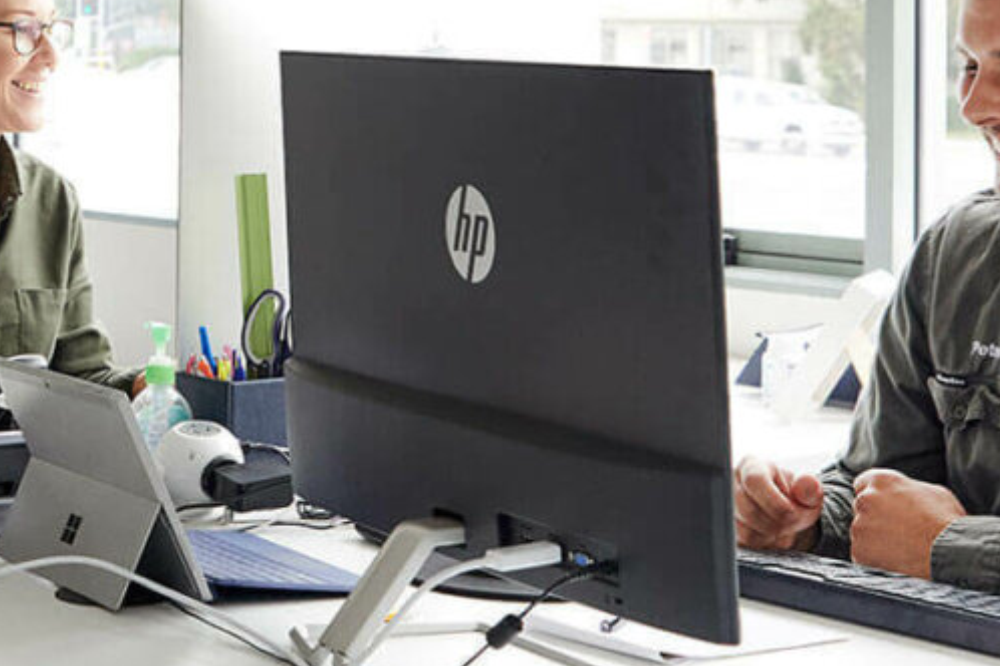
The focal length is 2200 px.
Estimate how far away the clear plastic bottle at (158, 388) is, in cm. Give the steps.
Endpoints: (161, 322), (152, 452)
Real span ≈ 13.0 cm
Span in the image = √((161 − 152)² + (452 − 322)²) = 130 px
Distance = focal length × real span / span in the image = 2200 × 13.0 / 130 = 220.0 cm
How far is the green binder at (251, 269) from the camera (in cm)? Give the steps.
Endpoints: (251, 172), (260, 363)
Real span ≈ 19.2 cm
Span in the image = √((260 − 251)² + (363 − 172)²) = 191 px
Distance = focal length × real span / span in the image = 2200 × 19.2 / 191 = 221.2 cm
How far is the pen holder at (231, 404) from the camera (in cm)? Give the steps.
Endpoints: (177, 388), (285, 393)
Real span ≈ 10.9 cm
Span in the image = √((285 − 177)² + (393 − 388)²) = 108 px
Distance = focal length × real span / span in the image = 2200 × 10.9 / 108 = 222.0 cm
